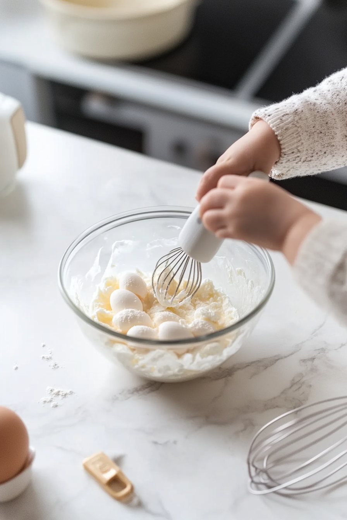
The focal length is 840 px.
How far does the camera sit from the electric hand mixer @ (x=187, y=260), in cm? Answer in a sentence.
The electric hand mixer @ (x=187, y=260) is at a depth of 82.7 cm.
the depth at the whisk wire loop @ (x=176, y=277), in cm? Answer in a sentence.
Along the camera's viewing axis, the whisk wire loop @ (x=176, y=277) is 88.4 cm out.
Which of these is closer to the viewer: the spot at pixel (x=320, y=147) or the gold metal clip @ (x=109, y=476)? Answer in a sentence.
Comparing the spot at pixel (x=320, y=147) and the gold metal clip @ (x=109, y=476), the smaller distance from the camera belongs to the gold metal clip @ (x=109, y=476).
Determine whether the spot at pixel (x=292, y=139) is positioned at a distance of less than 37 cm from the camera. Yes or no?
No
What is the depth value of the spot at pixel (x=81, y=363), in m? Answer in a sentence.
Looking through the camera, the spot at pixel (x=81, y=363) is about 0.818 m away.
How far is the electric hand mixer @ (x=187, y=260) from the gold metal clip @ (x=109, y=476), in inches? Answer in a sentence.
In the real scene, the electric hand mixer @ (x=187, y=260) and the gold metal clip @ (x=109, y=476) are separated by 8.9 in, point to point.
